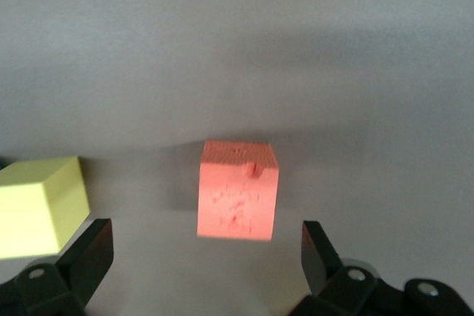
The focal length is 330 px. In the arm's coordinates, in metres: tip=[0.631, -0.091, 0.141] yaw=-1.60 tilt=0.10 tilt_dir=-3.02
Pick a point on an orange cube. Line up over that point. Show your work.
Orange cube: at (238, 178)
Spot straight below the gripper: (212, 179)
Error right in the image ≈ 0.020 m
Error up in the image ≈ 0.000 m
Image right, in the arm's axes = (cos(yaw), sin(yaw)) = (cos(-1.60), sin(-1.60)) = (-0.029, -1.000)
Image up, in the arm's axes = (-sin(yaw), cos(yaw)) = (1.000, -0.029)
Move = error right × image right + error up × image up = 0.020 × (-0.029, -1.000) + 0.000 × (1.000, -0.029) = (-0.001, -0.020) m
New position = tip + move = (0.631, -0.091) + (-0.001, -0.020) = (0.630, -0.111) m
Length of the move = √((-0.001)² + (-0.020)²) = 0.02002 m
Lined up to begin with (within 0.02 m)? 0.02002 ≥ 0.02, so no
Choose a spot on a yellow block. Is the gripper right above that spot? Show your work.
Yellow block: at (27, 209)
Spot straight below the gripper: (212, 179)
Error right in the image ≈ -0.143 m
Error up in the image ≈ -0.020 m
Image right, in the arm's axes = (cos(yaw), sin(yaw)) = (cos(-1.60), sin(-1.60)) = (-0.029, -1.000)
Image up, in the arm's axes = (-sin(yaw), cos(yaw)) = (1.000, -0.029)
Move = error right × image right + error up × image up = -0.143 × (-0.029, -1.000) + (-0.020) × (1.000, -0.029) = (-0.016, 0.144) m
New position = tip + move = (0.631, -0.091) + (-0.016, 0.144) = (0.615, 0.053) m
Length of the move = √((-0.016)² + 0.144²) = 0.145 m
Lined up (within 0.02 m)? 0.145 ≥ 0.02, so no
